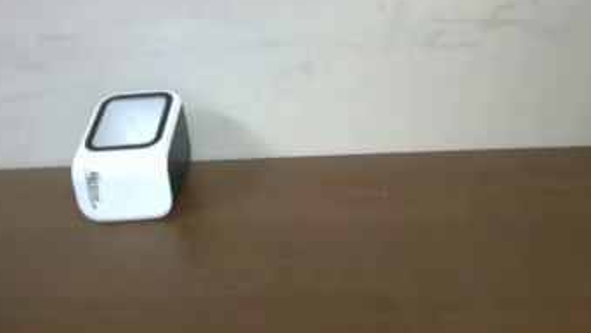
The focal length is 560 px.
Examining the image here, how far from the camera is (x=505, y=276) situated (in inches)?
15.63

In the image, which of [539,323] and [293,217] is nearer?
[539,323]

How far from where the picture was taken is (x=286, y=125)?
63.4 centimetres

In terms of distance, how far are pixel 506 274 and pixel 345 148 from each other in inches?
10.82

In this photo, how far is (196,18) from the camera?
0.598m

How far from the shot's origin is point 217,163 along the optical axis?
0.653 meters

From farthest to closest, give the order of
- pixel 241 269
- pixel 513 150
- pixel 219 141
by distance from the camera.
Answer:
1. pixel 219 141
2. pixel 513 150
3. pixel 241 269

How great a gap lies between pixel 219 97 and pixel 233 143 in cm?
5.4

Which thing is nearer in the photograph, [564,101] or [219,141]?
[564,101]

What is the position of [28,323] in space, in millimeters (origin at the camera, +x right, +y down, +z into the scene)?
(-193, 115, 416)

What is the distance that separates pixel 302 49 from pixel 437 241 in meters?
0.255

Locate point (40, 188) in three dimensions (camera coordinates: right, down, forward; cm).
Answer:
(-28.0, 2.5, 64.5)

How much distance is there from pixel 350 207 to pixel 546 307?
0.208 m

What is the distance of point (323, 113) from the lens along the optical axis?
2.036 feet

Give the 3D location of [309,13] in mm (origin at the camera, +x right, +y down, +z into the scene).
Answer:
(15, -151, 576)

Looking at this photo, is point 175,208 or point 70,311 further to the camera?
point 175,208

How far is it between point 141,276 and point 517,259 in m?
0.297

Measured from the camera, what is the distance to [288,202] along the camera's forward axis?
54.7cm

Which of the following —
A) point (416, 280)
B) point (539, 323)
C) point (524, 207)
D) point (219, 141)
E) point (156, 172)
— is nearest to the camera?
point (539, 323)

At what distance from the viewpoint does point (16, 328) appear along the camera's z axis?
411 mm

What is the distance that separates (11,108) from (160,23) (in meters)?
0.214

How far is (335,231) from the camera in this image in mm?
484

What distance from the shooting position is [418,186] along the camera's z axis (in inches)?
21.39
